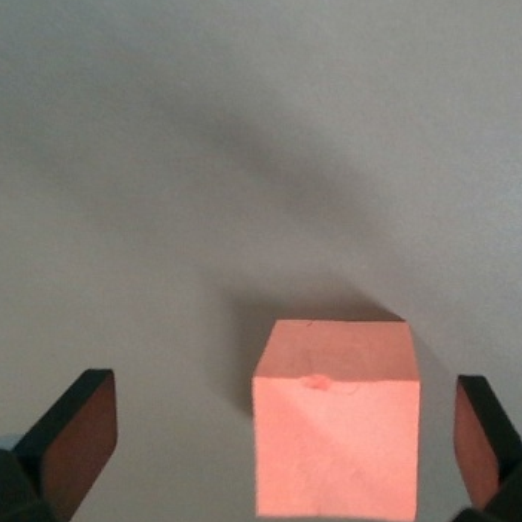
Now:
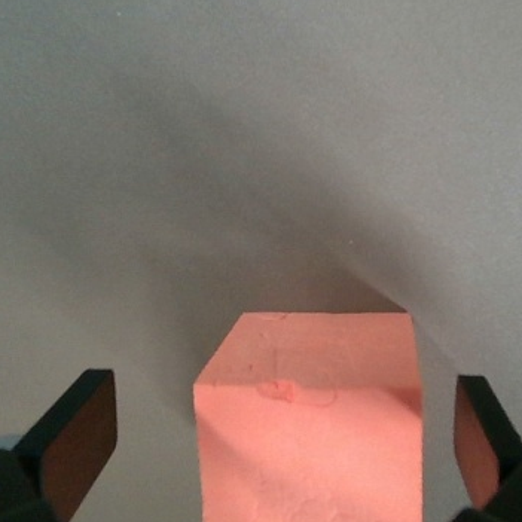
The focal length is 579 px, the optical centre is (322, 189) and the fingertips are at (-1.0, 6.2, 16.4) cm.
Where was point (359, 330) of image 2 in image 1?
[369, 336]
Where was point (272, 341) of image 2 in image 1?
[305, 343]
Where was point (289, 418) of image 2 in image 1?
[323, 402]
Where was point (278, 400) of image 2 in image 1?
[316, 390]
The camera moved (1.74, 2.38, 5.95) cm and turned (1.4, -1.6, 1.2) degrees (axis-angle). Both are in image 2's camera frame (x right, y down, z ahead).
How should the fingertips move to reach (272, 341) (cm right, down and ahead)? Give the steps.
Same point in image 1: (305, 343)
Lens distortion: small
Without the rotation = (305, 343) rotated by (-1.4, 1.6, -1.2) degrees = (325, 358)
Parallax in x = 325 - 272 = 53 px
Pixels from centre = 325 - 322 = 3 px
Depth = (focal length * move right - pixels from centre * move ahead) / parallax = (579 * 1.74 - 3 * 5.95) / 53 = (1007.46 - 17.85) / 53 = 989.61 / 53 = 18.7 cm
Right of the camera = (x - centre x) * depth / focal length = (272 - 322) * 18.7 / 579 = -1.6 cm
Down from the camera = (y - centre y) * depth / focal length = (341 - 189) * 18.7 / 579 = 4.9 cm
From the fingertips = (right, down, depth) - fingertips = (-1.6, 4.9, 18.7) - (-1.0, 6.2, 16.4) = (-0.6, -1.3, 2.3) cm
Between the fingers? no
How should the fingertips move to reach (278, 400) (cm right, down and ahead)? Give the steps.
Same point in image 1: (316, 390)
Lens distortion: small
Without the rotation = (316, 390) rotated by (-1.4, 1.6, -1.2) degrees = (337, 406)
Parallax in x = 337 - 278 = 59 px
Pixels from centre = 337 - 322 = 15 px
Depth = (focal length * move right - pixels from centre * move ahead) / parallax = (579 * 1.74 - 15 * 5.95) / 59 = (1007.46 - 89.25) / 59 = 918.21 / 59 = 15.6 cm
Right of the camera = (x - centre x) * depth / focal length = (278 - 322) * 15.6 / 579 = -1.2 cm
Down from the camera = (y - centre y) * depth / focal length = (400 - 189) * 15.6 / 579 = 5.7 cm
From the fingertips = (right, down, depth) - fingertips = (-1.2, 5.7, 15.6) - (-1.0, 6.2, 16.4) = (-0.2, -0.5, -0.8) cm
Between the fingers? yes
